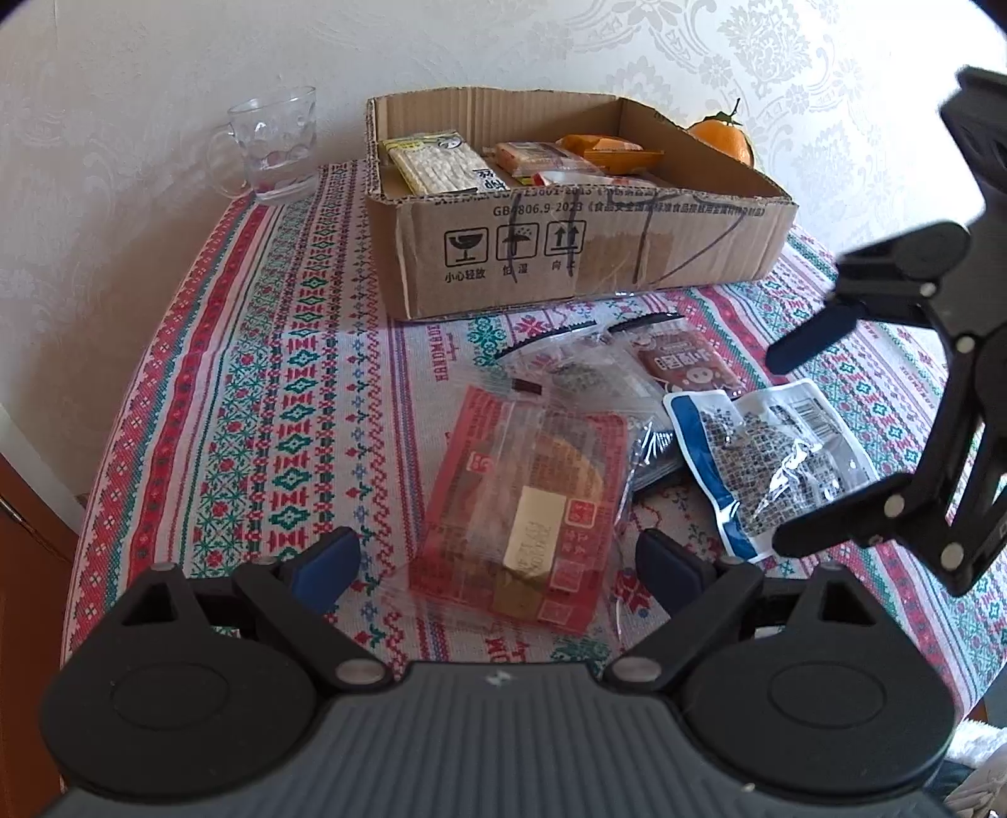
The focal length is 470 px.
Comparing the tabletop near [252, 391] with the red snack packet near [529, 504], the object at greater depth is the tabletop.
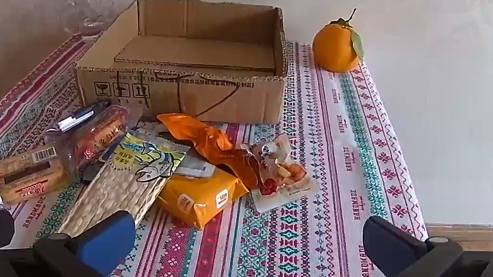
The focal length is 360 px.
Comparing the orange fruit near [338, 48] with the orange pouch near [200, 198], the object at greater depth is the orange fruit.
